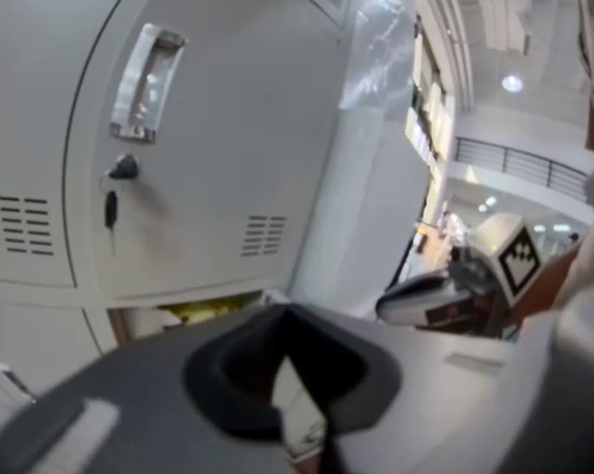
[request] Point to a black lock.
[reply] [121, 168]
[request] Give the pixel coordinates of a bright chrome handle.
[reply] [146, 85]
